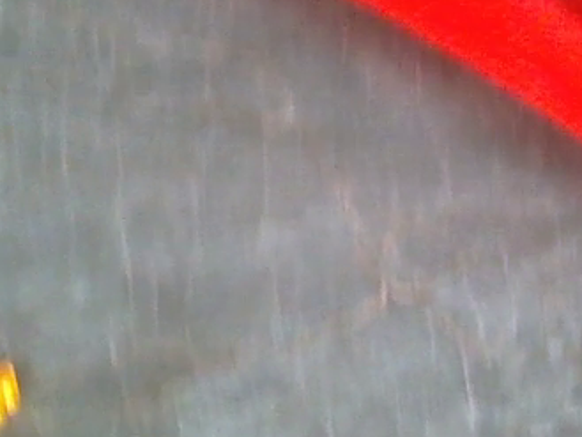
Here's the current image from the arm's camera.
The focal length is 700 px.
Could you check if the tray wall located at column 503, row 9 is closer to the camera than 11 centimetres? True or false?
false
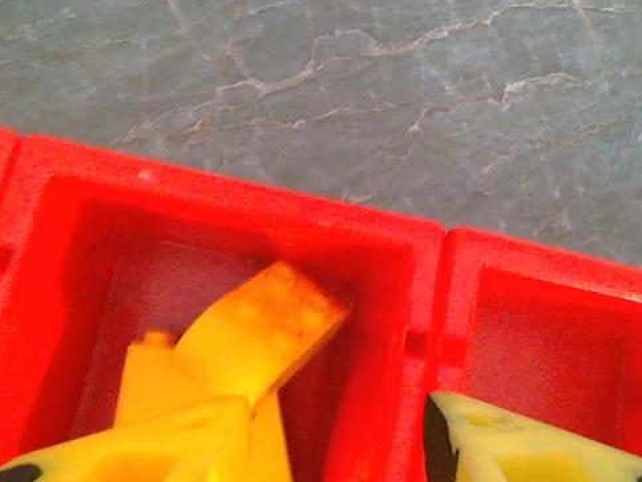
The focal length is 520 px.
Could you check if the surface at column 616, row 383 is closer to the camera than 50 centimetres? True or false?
true
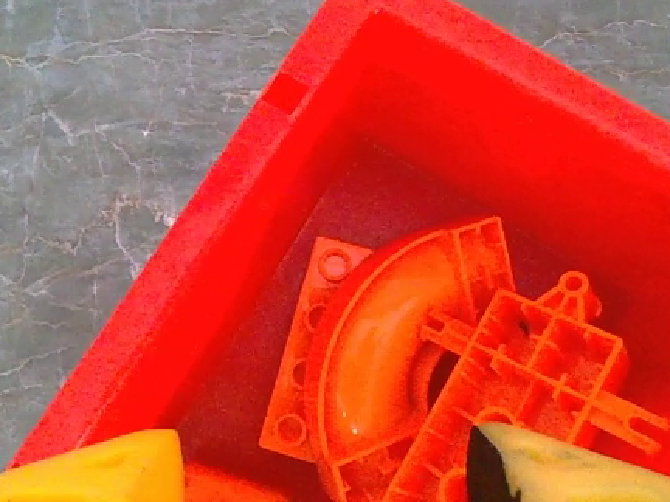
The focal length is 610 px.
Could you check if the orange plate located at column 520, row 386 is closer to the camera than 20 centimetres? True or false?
true
